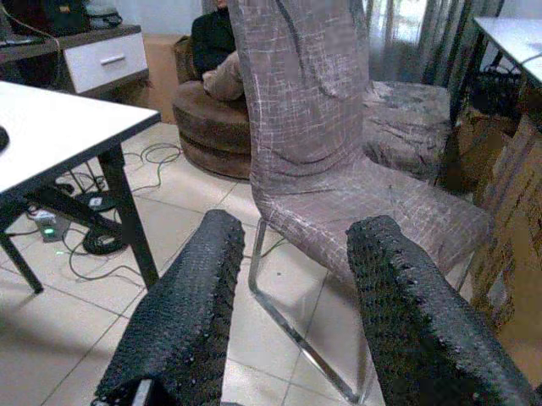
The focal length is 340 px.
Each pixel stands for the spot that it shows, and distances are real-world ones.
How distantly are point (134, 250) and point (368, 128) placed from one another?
0.79 metres

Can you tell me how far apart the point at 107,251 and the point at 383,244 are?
1269mm

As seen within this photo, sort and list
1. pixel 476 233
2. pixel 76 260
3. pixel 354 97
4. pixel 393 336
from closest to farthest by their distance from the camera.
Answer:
pixel 393 336 → pixel 476 233 → pixel 354 97 → pixel 76 260

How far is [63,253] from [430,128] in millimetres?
1297

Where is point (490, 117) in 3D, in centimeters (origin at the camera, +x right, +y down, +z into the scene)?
(77.9, -28.4, 120.1)

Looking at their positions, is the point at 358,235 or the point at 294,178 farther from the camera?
the point at 294,178

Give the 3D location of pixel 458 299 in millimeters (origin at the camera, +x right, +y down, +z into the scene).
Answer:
(36, 19, 65)

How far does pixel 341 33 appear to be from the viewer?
0.81m

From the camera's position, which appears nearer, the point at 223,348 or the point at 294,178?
the point at 223,348

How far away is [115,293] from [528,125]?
1.27 meters

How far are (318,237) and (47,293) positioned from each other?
2.964 feet

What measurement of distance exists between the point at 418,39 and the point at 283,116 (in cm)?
115.3

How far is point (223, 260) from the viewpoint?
76 millimetres

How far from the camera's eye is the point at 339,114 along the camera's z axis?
0.85 metres

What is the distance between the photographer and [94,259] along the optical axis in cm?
117.6

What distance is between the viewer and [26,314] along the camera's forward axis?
3.302ft

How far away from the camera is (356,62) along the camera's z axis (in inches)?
33.70

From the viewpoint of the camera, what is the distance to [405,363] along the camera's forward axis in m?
0.07

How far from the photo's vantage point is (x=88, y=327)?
96.2cm

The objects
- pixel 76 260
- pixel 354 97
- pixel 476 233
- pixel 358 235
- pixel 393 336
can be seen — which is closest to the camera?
pixel 393 336

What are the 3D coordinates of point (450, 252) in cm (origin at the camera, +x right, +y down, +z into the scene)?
(34.2, 10.3, 64.7)

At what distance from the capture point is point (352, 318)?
97.6cm

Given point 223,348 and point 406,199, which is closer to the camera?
point 223,348
